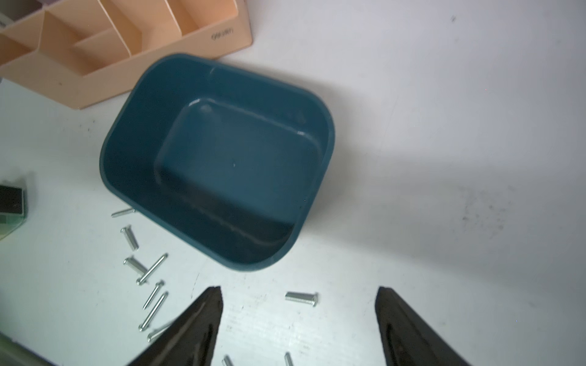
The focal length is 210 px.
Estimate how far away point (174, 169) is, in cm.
28.5
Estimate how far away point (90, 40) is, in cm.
28.1
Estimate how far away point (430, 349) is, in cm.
6.1
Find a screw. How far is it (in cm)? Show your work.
Location: (294, 296)
Edge pixels: (285, 298), (317, 299)
Apparent size = √((317 - 285)² + (299 - 298)²) = 32 px
Real size ≈ 3.4 cm
Depth = focal length × real size / apparent size = 210 × 3.4 / 32 = 22.3 cm
